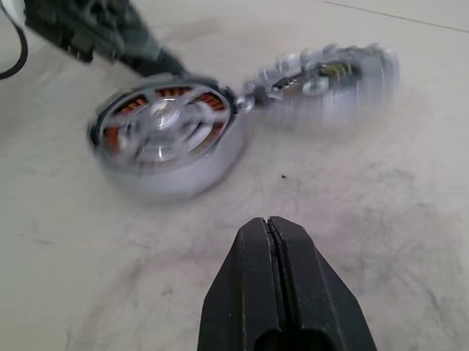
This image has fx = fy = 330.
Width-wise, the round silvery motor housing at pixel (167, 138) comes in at 0.081 m.
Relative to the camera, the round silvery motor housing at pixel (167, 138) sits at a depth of 0.178 m.
